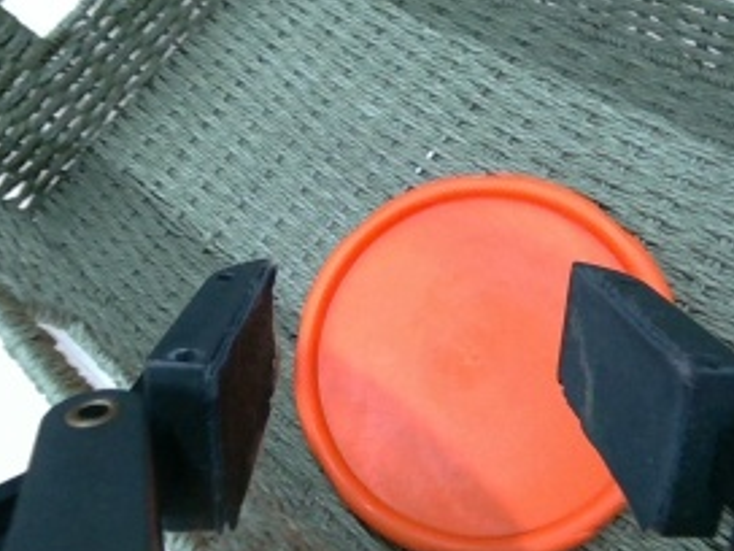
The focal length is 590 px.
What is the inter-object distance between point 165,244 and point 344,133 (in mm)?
113

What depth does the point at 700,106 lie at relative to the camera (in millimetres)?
257

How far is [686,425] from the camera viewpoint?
71mm

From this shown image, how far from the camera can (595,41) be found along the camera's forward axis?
0.28 metres

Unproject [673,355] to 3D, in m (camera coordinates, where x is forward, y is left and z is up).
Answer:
(0.073, -0.038, -0.010)

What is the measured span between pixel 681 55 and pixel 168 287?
272mm

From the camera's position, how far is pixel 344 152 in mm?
305

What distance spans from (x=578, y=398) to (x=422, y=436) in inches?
5.60

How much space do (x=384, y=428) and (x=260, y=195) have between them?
142 millimetres

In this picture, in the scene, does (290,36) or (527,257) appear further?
(290,36)

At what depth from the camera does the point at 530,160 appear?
273 mm

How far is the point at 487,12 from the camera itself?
1.004ft

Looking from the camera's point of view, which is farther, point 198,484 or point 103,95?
point 103,95

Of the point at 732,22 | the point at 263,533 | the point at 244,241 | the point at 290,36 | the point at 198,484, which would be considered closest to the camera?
the point at 198,484

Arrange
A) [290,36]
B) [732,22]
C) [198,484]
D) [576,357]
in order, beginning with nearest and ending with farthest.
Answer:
[198,484], [576,357], [732,22], [290,36]

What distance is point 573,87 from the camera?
0.28 meters

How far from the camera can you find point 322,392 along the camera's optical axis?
0.25 metres

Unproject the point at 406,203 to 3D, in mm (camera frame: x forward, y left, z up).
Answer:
(255, -17, 31)

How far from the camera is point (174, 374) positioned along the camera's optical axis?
0.226 ft

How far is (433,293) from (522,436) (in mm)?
66

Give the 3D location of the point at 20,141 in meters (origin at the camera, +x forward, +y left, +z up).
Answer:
(0.320, 0.193, 0.074)

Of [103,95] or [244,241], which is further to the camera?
[103,95]

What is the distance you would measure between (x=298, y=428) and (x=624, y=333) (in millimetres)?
200
